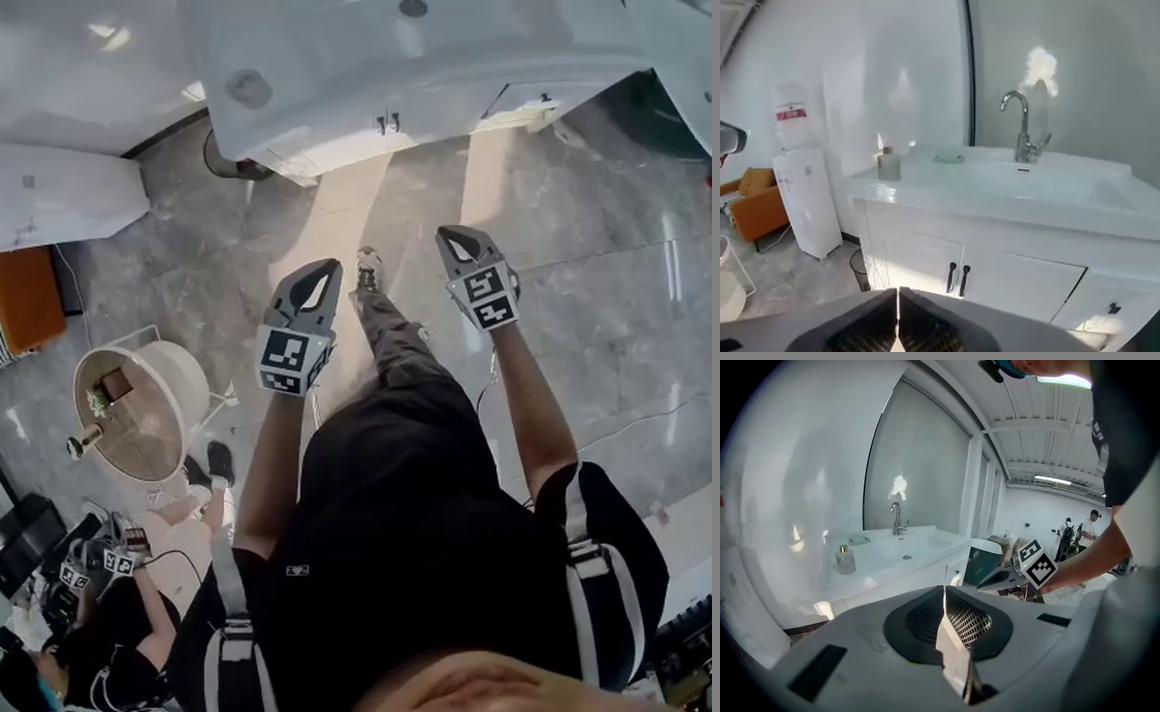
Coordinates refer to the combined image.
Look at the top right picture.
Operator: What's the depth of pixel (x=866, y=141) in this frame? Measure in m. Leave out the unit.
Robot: 0.944
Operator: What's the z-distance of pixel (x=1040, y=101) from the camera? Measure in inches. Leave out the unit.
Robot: 29.4
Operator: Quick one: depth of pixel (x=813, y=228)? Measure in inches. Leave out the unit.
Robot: 39.7
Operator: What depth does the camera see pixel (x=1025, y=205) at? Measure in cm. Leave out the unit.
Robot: 30.8
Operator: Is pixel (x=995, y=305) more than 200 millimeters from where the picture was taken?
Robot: yes
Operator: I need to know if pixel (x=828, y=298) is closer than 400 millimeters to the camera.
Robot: no
